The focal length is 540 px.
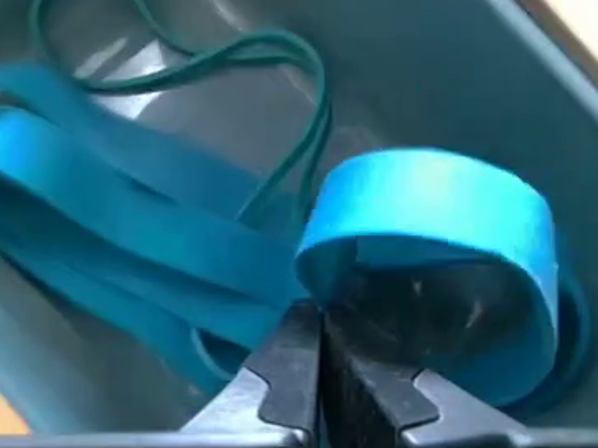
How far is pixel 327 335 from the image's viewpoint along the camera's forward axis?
0.287 feet

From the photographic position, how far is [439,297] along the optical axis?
0.380 feet

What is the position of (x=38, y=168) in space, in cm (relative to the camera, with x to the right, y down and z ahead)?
(-5.3, -1.1, 10.6)

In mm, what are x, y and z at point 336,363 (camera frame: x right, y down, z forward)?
(6, 22, 83)

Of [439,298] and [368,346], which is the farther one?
[439,298]

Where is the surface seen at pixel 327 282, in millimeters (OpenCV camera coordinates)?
(5, 11, 101)

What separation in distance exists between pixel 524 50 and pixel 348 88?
0.048m

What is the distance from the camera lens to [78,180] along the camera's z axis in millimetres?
111

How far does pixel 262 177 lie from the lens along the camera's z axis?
0.126m

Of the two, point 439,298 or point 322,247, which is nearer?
point 322,247

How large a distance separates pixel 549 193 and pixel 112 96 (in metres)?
0.096

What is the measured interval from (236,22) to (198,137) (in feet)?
0.096

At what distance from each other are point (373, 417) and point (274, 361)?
0.016 m

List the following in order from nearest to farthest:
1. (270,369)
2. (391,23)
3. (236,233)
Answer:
(270,369)
(391,23)
(236,233)

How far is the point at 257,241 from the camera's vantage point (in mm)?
119

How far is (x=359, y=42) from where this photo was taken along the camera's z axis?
0.361ft

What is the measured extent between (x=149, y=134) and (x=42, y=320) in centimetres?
4.8

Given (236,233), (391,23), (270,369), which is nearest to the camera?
(270,369)

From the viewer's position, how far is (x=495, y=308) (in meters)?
0.113

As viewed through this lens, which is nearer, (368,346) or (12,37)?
(368,346)

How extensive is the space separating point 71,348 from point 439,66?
0.095 meters

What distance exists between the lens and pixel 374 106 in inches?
4.73

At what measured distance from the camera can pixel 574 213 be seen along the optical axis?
0.093 meters
